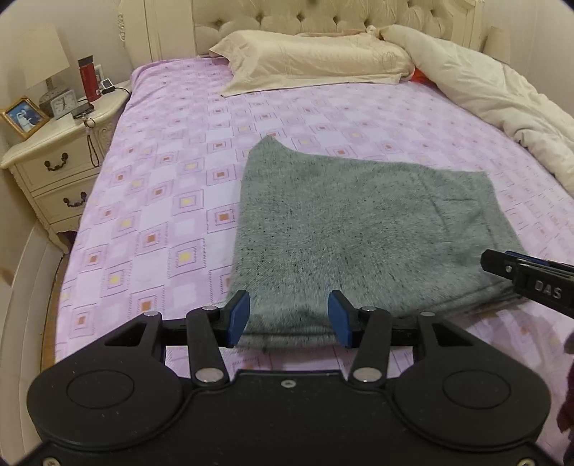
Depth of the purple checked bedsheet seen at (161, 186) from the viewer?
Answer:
32.3 cm
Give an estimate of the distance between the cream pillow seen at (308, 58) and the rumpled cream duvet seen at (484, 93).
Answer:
51.8 cm
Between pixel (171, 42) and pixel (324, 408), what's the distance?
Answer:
115.5 cm
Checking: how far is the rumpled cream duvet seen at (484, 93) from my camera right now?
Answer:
53.5 cm
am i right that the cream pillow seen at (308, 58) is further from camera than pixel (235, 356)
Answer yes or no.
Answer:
yes
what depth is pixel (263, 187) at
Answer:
26.9 cm
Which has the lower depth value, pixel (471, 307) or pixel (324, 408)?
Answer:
pixel (324, 408)
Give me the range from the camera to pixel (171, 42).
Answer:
76.3 cm
